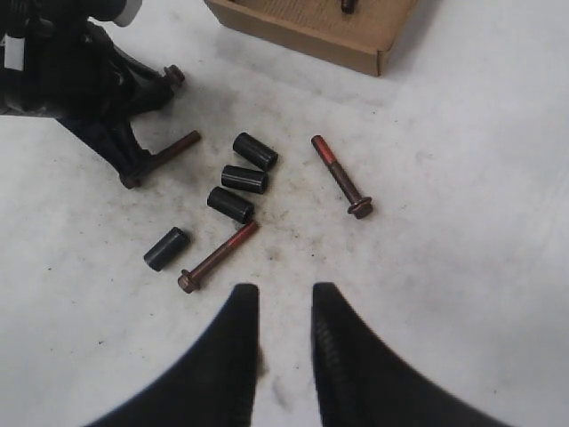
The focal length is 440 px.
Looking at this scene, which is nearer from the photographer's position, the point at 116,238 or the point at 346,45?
the point at 346,45

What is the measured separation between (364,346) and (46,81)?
0.797ft

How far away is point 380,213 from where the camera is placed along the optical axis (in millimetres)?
333

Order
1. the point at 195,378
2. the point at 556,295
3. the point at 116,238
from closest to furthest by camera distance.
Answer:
the point at 195,378 < the point at 556,295 < the point at 116,238

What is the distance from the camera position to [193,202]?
1.185ft

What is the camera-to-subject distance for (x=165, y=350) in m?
0.34

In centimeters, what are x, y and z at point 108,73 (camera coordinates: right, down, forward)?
(-11.8, -8.1, 29.3)

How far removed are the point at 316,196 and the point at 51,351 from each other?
252 mm

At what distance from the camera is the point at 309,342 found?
32.2cm

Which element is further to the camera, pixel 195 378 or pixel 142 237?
pixel 142 237

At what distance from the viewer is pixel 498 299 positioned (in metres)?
0.30

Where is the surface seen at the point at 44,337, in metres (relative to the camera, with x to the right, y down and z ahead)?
(-0.198, 0.119, 0.363)

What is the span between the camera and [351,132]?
35.1 cm

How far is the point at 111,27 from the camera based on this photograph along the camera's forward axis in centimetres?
41.2

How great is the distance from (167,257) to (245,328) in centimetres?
26.6

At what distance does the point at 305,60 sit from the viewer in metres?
0.37

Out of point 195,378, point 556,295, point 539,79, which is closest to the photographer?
point 195,378

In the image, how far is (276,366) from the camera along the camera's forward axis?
0.32 meters

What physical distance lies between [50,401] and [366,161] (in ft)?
1.04

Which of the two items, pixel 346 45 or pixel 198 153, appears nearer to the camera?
pixel 346 45

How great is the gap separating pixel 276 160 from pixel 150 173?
0.11 meters

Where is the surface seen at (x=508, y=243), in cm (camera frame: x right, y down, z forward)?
(15.9, 3.5, 31.1)

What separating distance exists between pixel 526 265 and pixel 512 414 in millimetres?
99
